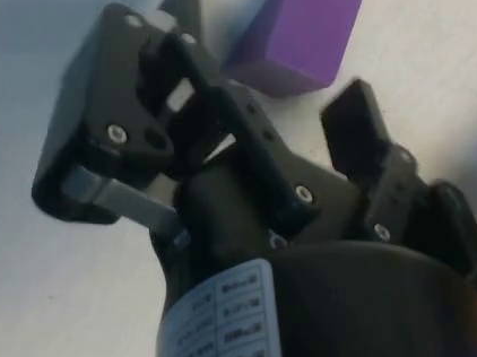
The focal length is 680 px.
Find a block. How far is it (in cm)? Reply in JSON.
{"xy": [289, 51], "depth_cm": 23.7}
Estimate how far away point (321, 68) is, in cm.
24.0
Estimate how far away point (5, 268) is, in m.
0.35
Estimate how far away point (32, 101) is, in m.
0.28
